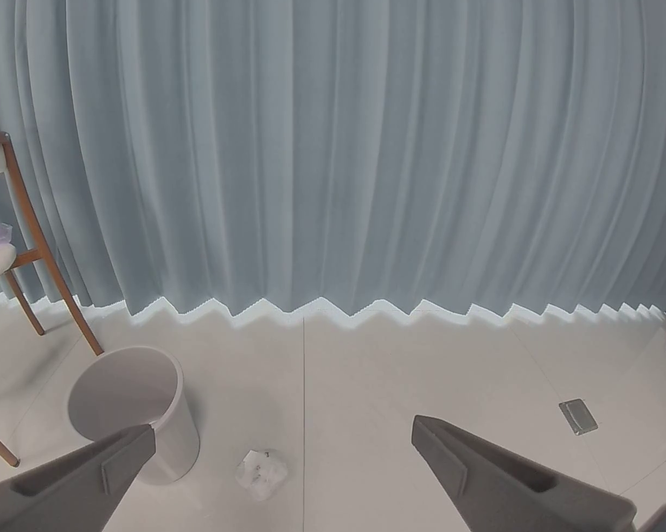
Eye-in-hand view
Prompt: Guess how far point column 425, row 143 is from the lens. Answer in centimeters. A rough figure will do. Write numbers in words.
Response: seventy centimetres

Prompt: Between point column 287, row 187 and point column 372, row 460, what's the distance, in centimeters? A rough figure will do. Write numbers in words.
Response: sixty-seven centimetres

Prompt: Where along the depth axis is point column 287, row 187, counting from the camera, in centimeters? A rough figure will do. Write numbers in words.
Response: seventy-one centimetres

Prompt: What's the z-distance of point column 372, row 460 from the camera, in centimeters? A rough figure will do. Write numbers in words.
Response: fifty-one centimetres

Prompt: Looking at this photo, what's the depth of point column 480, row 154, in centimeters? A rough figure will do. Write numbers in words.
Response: seventy centimetres

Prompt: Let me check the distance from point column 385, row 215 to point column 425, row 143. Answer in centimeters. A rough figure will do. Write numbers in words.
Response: twenty-two centimetres

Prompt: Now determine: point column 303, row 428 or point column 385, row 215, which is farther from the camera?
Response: point column 385, row 215

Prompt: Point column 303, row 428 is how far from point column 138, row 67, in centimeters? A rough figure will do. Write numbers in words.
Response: ninety-four centimetres

